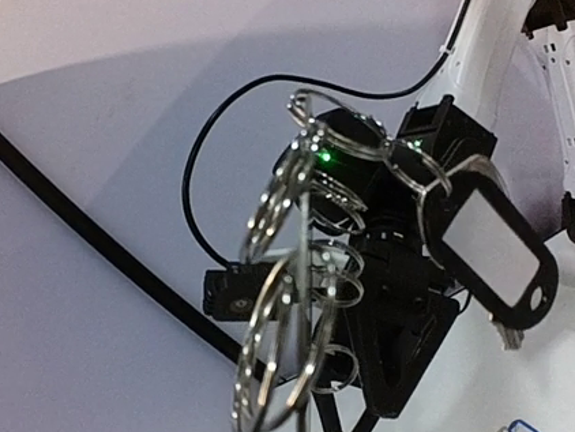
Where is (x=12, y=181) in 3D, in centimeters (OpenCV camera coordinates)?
(-54.0, -7.1, 81.1)

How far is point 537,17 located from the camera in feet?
1.31

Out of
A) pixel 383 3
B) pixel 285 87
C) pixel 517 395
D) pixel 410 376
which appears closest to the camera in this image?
pixel 410 376

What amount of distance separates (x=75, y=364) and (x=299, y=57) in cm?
61.7

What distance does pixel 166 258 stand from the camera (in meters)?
0.90

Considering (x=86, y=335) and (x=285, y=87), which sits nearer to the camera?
(x=285, y=87)

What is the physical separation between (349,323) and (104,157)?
2.296 feet

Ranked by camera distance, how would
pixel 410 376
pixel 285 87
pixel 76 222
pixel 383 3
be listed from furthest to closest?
pixel 76 222 > pixel 285 87 > pixel 383 3 > pixel 410 376

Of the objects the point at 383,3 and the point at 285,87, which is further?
the point at 285,87

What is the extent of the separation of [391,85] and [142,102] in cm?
40.3

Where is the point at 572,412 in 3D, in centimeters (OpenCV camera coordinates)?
(32.7, 22.1, 43.2)

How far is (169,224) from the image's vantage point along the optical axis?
0.86 metres

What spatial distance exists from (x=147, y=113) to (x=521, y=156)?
2.001 ft

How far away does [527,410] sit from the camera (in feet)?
1.59

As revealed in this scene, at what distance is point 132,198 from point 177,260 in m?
0.15

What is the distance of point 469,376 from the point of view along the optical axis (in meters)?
0.60

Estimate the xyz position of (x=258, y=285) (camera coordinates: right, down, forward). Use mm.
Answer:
(-17, 40, 268)

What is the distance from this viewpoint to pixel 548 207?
0.70 meters

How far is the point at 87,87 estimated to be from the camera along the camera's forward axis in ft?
2.43

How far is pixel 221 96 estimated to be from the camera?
0.71m

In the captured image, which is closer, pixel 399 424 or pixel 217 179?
pixel 399 424

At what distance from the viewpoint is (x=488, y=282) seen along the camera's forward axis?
24.9cm

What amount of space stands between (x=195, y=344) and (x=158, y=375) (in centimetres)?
12.6
